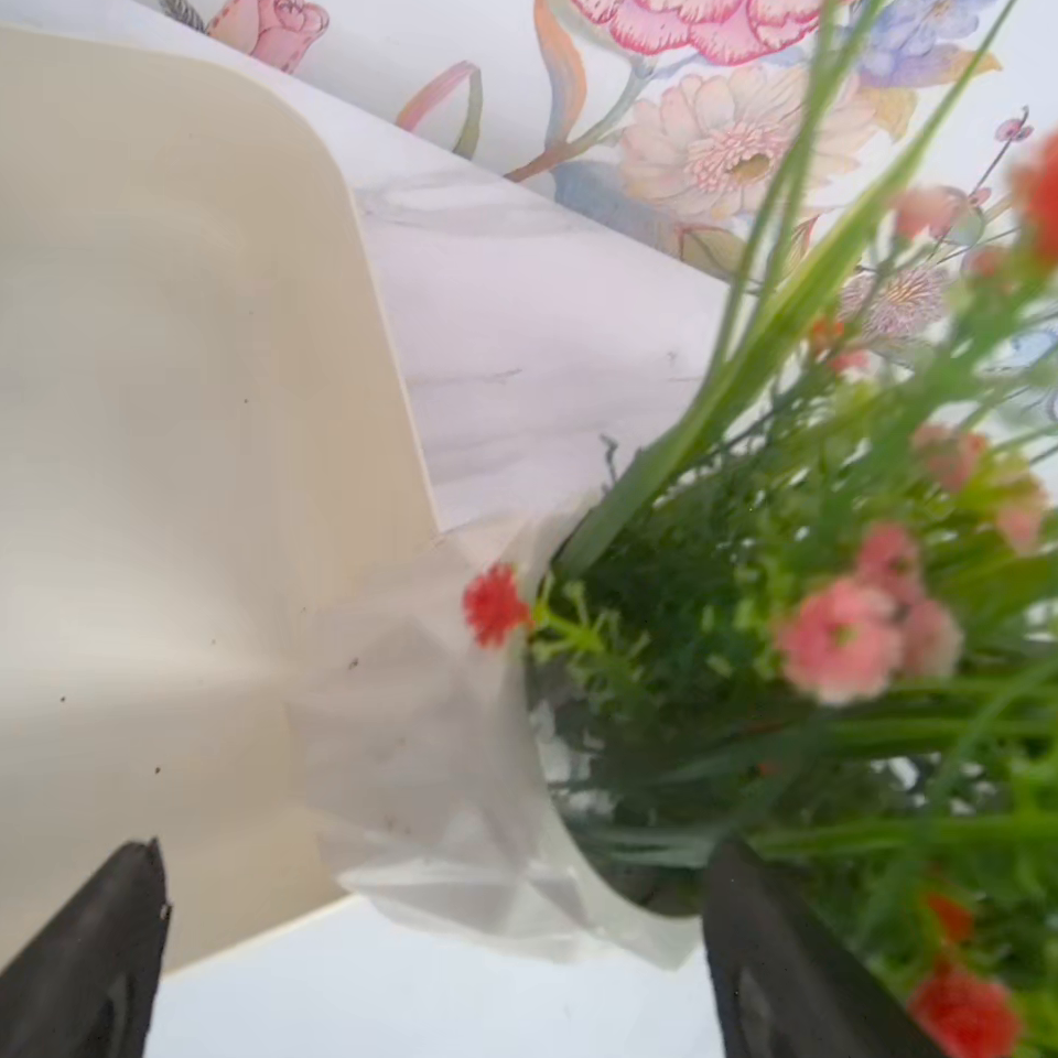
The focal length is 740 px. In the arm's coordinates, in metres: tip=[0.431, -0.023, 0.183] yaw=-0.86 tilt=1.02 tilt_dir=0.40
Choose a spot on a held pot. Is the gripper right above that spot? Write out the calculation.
Held pot: pixel (445, 791)
Going straight down, the gripper lands at: (190, 881)
Error right in the image ≈ 0.017 m
Error up in the image ≈ 0.014 m
Image right, in the arm's axes = (cos(yaw), sin(yaw)) = (cos(-0.86), sin(-0.86)) = (0.652, -0.758)
Image up, in the arm's axes = (-sin(yaw), cos(yaw)) = (0.758, 0.652)
Move = error right × image right + error up × image up = 0.017 × (0.652, -0.758) + 0.014 × (0.758, 0.652) = (0.022, -0.004) m
Goal = tip + move = (0.431, -0.023) + (0.022, -0.004) = (0.453, -0.027) m
Distance to move = √(0.022² + (-0.004)²) = 0.022 m
Lined up (within 0.02 m)? 0.022 ≥ 0.02, so no
